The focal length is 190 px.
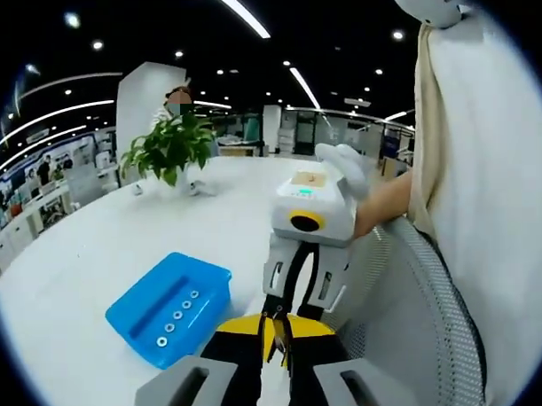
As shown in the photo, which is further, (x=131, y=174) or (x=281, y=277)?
(x=131, y=174)

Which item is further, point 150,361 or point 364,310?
point 364,310

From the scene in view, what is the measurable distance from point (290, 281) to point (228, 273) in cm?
11.0

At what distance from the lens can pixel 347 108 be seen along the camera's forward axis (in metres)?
4.624

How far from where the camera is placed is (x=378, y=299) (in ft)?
0.622

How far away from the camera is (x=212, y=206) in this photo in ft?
1.981

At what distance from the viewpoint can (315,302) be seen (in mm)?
144

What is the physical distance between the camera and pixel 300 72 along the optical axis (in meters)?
3.231

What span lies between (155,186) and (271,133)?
16.426ft

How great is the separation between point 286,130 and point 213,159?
409.6 centimetres

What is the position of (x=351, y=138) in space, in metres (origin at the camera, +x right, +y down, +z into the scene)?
(2.272, -1.897, 4.793)

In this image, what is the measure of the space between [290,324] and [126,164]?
75.1cm

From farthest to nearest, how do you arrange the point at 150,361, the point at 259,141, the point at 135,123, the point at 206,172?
the point at 135,123 → the point at 259,141 → the point at 206,172 → the point at 150,361

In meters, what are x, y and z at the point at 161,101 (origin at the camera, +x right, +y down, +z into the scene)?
(-1.806, -1.743, 2.377)

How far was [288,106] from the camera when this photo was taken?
5104mm

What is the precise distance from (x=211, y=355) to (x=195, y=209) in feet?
1.846

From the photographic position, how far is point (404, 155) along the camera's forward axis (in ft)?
11.768

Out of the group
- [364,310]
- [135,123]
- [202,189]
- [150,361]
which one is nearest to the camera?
[150,361]

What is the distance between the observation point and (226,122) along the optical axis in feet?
16.475

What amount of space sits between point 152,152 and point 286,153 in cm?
513.2

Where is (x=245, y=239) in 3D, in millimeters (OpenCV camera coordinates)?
(-59, 83, 418)

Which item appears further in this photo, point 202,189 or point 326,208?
point 202,189

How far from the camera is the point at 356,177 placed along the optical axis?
0.426 ft
